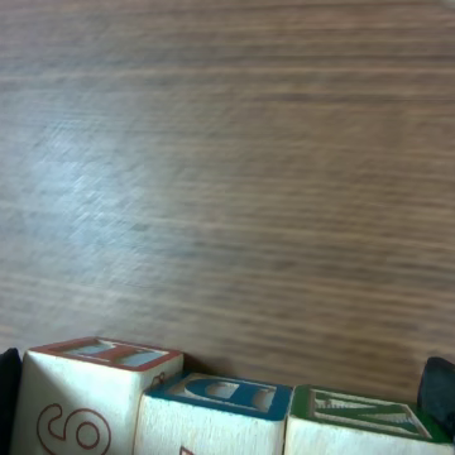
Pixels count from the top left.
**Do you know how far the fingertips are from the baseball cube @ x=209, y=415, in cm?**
1.7 centimeters.

